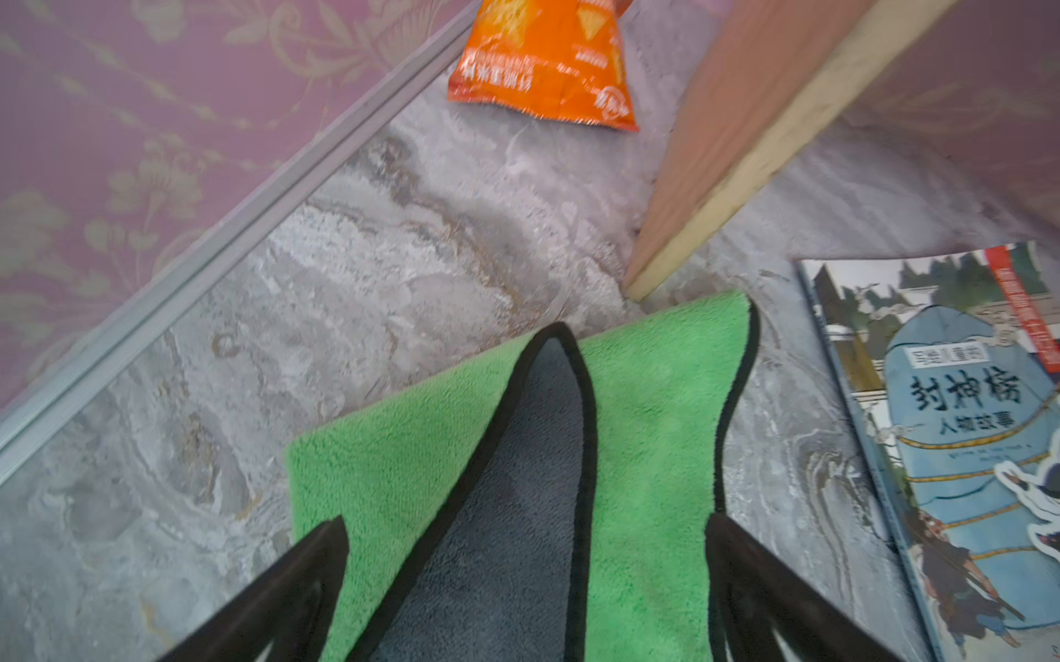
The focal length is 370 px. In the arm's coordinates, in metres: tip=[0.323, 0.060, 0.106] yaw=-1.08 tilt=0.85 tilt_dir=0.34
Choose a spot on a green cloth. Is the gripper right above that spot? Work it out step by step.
Green cloth: at (373, 470)
Going straight down, the gripper lands at: (495, 509)
Offset right in the picture ≈ -0.053 m
Offset up in the picture ≈ 0.016 m
Picture right, in the arm's axes = (cos(yaw), sin(yaw)) = (cos(-1.08), sin(-1.08)) = (0.471, -0.882)
Picture up, in the arm's axes = (-sin(yaw), cos(yaw)) = (0.882, 0.471)
Move = offset right × picture right + offset up × picture up = -0.053 × (0.471, -0.882) + 0.016 × (0.882, 0.471) = (-0.011, 0.054) m
New position = tip + move = (0.323, 0.060) + (-0.011, 0.054) = (0.312, 0.114) m
Distance to move = √((-0.011)² + 0.054²) = 0.055 m
Lined up (within 0.02 m)? 0.055 ≥ 0.02, so no
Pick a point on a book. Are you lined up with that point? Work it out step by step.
Book: at (940, 329)
Going straight down, the gripper lands at: (495, 509)
Offset right in the picture ≈ 0.302 m
Offset up in the picture ≈ 0.101 m
Picture right, in the arm's axes = (cos(yaw), sin(yaw)) = (cos(-1.08), sin(-1.08)) = (0.471, -0.882)
Picture up, in the arm's axes = (-sin(yaw), cos(yaw)) = (0.882, 0.471)
Move = offset right × picture right + offset up × picture up = 0.302 × (0.471, -0.882) + 0.101 × (0.882, 0.471) = (0.231, -0.219) m
New position = tip + move = (0.323, 0.060) + (0.231, -0.219) = (0.554, -0.159) m
Distance to move = √(0.231² + (-0.219)²) = 0.318 m
Lined up (within 0.02 m)? 0.318 ≥ 0.02, so no
